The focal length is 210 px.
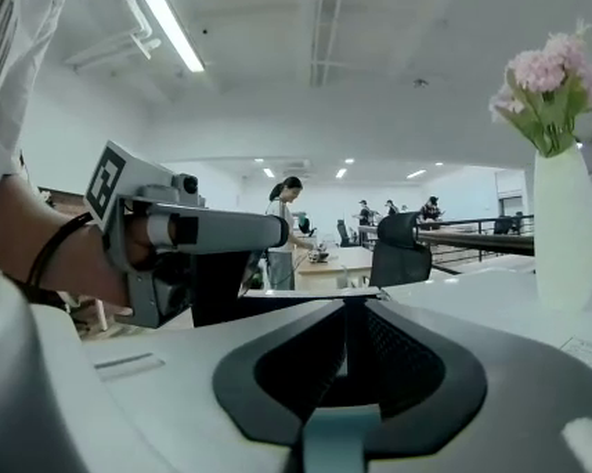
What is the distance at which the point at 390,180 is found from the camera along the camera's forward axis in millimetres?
4708

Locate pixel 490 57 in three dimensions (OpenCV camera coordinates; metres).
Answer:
(2.775, -2.683, 1.504)

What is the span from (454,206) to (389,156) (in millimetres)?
2773

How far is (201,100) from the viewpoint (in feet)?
10.272

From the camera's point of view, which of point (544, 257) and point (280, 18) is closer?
point (544, 257)

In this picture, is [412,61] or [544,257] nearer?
[544,257]

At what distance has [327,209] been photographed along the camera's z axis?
5.246m

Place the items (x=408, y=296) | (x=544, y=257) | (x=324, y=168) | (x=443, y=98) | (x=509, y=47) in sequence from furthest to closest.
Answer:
(x=324, y=168)
(x=443, y=98)
(x=509, y=47)
(x=408, y=296)
(x=544, y=257)

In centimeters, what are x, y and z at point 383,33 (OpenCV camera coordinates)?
(97.3, -262.4, 176.7)

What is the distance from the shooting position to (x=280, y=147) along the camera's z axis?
3.172m

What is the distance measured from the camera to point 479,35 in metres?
1.245

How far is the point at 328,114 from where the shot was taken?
9.836 feet

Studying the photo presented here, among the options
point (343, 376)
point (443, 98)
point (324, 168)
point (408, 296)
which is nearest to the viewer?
point (408, 296)

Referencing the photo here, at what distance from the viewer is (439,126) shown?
111.39 inches

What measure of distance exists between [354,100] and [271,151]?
1629mm

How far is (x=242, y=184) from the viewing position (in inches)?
208.36

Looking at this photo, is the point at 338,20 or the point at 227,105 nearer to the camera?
the point at 338,20

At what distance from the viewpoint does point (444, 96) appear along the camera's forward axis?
265.8cm

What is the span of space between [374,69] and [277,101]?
1683mm

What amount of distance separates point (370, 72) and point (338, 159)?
62.91 inches

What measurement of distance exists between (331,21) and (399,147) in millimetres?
2218

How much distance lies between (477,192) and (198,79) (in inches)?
262.54

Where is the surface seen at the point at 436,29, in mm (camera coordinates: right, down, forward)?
(1640, -2668, 1460)
